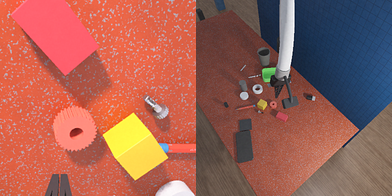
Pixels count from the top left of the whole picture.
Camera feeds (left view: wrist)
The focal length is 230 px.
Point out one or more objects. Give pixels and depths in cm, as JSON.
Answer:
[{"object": "gear", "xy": [76, 135], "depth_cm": 20.6}, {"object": "bolt", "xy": [157, 109], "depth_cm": 22.1}, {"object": "pencil", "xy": [194, 148], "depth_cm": 25.8}, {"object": "block", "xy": [134, 147], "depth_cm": 19.7}]

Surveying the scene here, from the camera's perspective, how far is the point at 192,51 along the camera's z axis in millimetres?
216

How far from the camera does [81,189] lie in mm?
252

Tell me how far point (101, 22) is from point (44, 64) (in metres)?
0.054

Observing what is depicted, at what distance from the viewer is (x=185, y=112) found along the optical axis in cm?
24.5

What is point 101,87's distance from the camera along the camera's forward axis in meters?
0.206

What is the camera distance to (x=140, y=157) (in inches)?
8.01

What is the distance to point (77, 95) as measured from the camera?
202mm

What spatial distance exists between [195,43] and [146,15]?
0.056 m

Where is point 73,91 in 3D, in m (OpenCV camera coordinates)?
(-0.021, -0.006, 0.200)

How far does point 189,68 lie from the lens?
0.732 ft

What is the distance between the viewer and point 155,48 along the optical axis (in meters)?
0.205

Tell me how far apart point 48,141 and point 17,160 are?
0.035 meters

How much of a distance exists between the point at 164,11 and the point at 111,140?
0.385 feet

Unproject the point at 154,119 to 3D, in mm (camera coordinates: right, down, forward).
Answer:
(56, 21, 238)
